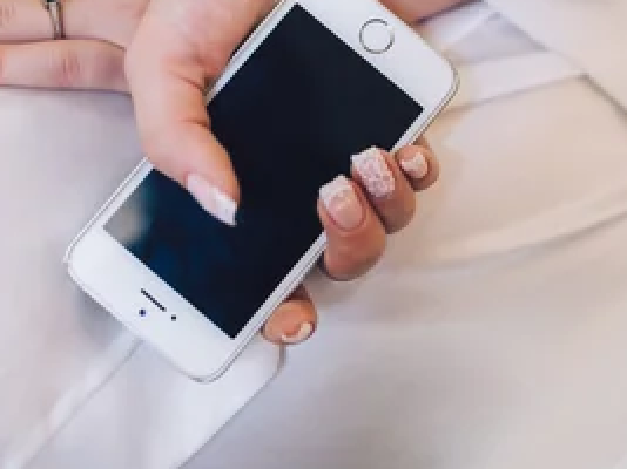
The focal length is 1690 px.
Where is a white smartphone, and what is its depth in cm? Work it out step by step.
Position in the image: (278, 165)
Opposite edges: (137, 334), (390, 15)
Apparent size = √((390 − 137)² + (334 − 15)²) = 407 px
Physical size ≈ 11.8 cm
Distance from the camera = focal length × physical size ÷ apparent size = 1690 × 11.8 ÷ 407 = 49.0 cm
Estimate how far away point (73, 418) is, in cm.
48.2
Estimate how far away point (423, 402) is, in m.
0.51
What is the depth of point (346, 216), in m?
0.46
